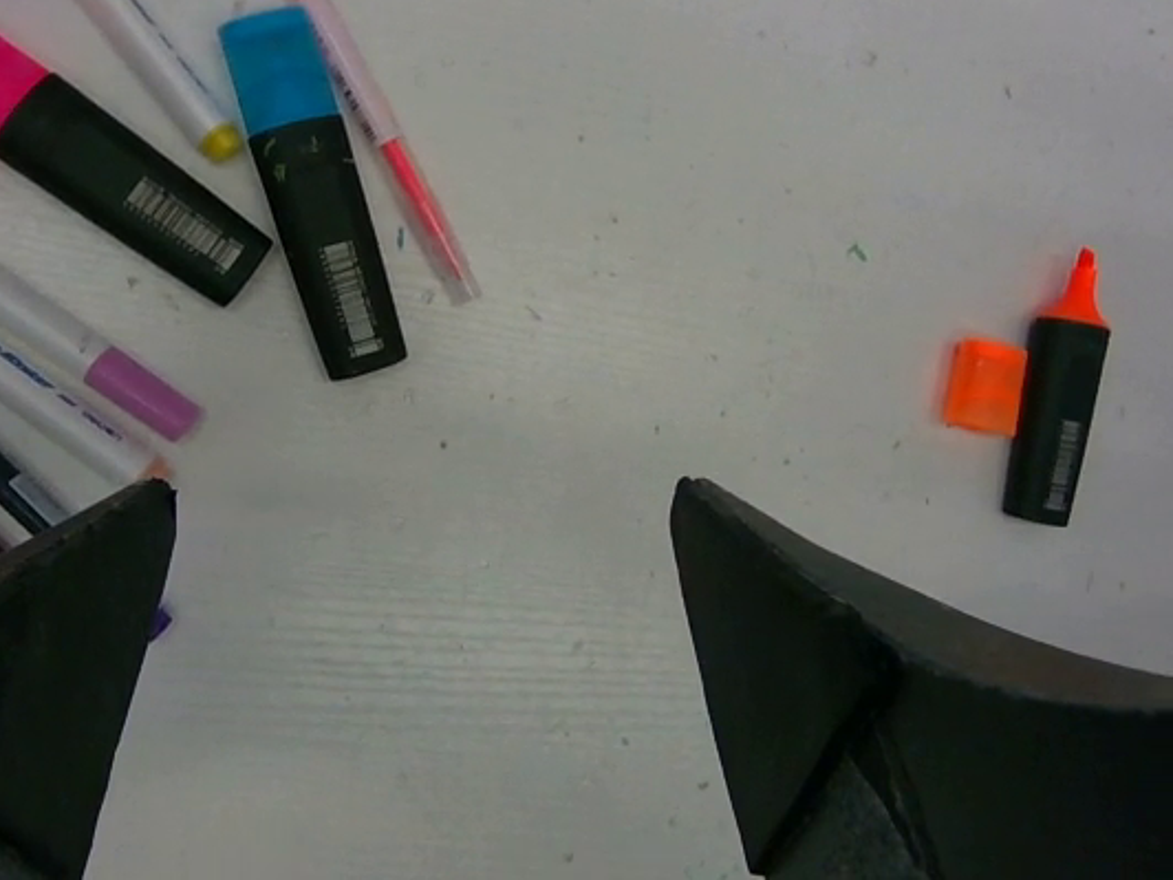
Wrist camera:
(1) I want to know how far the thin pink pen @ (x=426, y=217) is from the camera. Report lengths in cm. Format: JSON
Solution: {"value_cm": 26}
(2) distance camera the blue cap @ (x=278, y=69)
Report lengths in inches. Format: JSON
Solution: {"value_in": 9}
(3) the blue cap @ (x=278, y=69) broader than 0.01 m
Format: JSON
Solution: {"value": true}
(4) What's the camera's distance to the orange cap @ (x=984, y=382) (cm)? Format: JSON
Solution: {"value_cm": 30}
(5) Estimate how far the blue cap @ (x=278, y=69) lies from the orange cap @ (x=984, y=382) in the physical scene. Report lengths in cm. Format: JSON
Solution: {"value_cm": 25}
